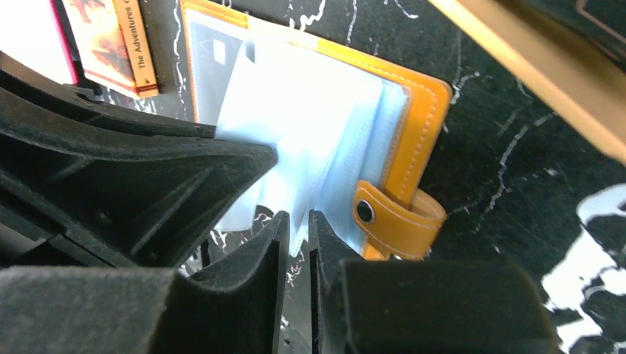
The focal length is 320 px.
What left-right shift would put the TCP in line with the card holder at (401, 230)? [inches] Leave out the unit. Positive means right.
Answer:
1.6
Estimate the camera's range to the card holder at (401, 230). [inches] Leave out the unit.
Answer:
4.6
